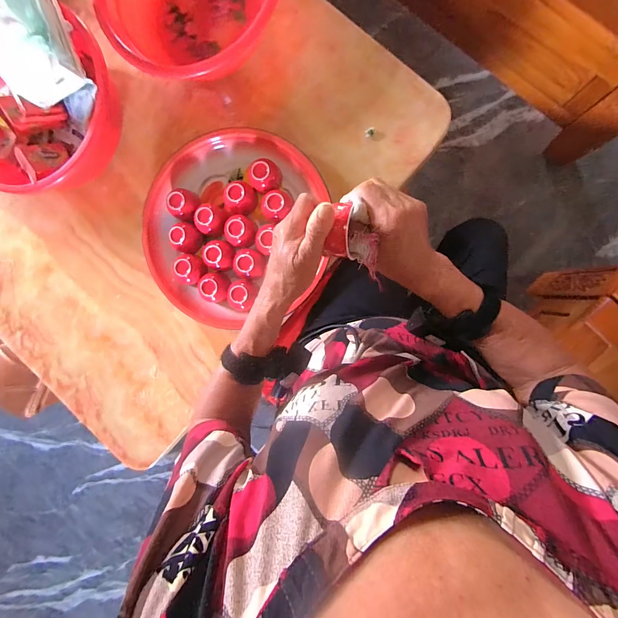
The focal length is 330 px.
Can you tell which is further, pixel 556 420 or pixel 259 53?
pixel 259 53

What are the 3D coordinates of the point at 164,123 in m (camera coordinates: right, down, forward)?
(-0.263, -0.338, 0.593)

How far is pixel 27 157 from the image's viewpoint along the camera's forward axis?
20.50 inches

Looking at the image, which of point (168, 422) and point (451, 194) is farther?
point (451, 194)

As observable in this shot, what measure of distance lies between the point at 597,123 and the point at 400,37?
25.50 inches

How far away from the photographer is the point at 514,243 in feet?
3.531

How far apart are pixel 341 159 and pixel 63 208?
0.530 m

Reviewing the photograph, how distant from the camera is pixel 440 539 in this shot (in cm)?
17.9

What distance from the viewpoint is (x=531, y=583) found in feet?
0.537

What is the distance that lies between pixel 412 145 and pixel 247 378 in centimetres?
45.9

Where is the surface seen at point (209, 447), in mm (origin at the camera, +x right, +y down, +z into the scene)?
(-97, 135, 317)

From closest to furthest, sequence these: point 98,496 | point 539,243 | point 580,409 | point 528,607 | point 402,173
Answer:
point 528,607, point 580,409, point 402,173, point 539,243, point 98,496

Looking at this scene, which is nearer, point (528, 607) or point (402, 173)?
point (528, 607)

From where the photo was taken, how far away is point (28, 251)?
65.8 centimetres

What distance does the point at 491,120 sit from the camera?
106.6cm

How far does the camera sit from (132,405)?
64.7cm

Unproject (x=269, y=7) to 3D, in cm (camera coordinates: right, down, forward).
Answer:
(-5.9, -44.8, 48.5)

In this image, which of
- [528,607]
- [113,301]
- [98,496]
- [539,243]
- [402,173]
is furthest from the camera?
[98,496]

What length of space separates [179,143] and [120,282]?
286 millimetres

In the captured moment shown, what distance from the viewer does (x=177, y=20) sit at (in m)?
0.565

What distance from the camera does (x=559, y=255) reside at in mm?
1022

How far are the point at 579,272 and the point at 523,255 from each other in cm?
22.1

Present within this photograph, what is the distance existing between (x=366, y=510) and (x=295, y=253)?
21.2 cm
